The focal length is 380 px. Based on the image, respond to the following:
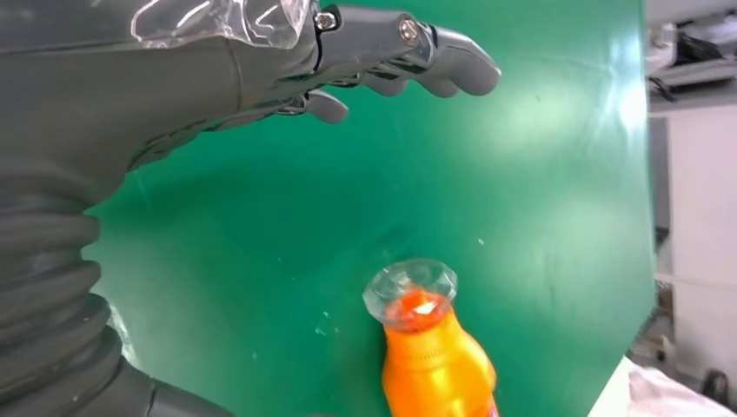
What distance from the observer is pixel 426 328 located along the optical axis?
235mm
